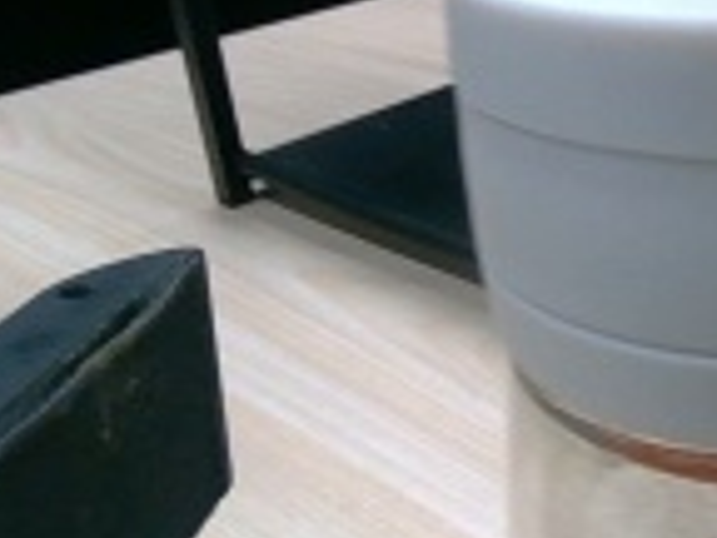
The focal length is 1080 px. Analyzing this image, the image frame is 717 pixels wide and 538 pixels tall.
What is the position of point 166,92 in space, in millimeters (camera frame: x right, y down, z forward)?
(-85, -83, 536)

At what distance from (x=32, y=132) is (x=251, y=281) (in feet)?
0.667

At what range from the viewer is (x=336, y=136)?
407 millimetres

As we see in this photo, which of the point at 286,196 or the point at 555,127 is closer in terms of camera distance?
the point at 555,127

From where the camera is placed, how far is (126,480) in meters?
0.087

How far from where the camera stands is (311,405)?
0.915ft

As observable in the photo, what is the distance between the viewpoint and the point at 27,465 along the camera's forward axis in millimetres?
76

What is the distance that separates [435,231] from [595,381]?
0.242m

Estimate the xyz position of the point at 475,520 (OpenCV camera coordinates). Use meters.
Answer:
(0.025, 0.053, 0.231)

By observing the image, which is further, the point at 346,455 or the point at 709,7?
the point at 346,455

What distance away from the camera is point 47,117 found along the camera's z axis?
0.520 meters

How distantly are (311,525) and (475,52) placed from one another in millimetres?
171

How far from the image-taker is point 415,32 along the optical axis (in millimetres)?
578

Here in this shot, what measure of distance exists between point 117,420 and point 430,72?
1.443 ft

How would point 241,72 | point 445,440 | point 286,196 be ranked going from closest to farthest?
point 445,440 < point 286,196 < point 241,72

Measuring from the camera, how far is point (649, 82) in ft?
0.236

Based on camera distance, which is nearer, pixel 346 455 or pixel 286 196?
pixel 346 455

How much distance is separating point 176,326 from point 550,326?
0.099 ft

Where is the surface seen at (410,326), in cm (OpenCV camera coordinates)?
(1.6, 1.6, 30.6)

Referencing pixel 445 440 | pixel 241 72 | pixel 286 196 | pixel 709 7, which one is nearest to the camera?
pixel 709 7

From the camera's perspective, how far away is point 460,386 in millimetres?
277

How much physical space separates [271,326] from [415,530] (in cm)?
10.1

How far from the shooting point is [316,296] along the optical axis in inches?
12.99
